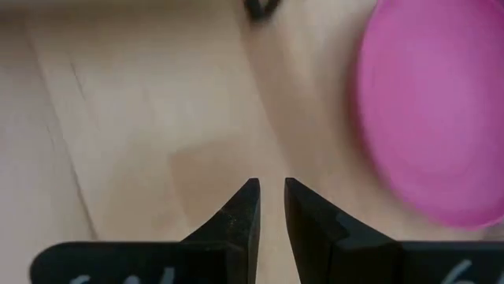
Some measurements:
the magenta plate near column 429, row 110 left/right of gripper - right
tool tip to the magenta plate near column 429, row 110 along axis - 11.7 centimetres
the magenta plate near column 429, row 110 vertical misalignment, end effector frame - up: 0.6 centimetres
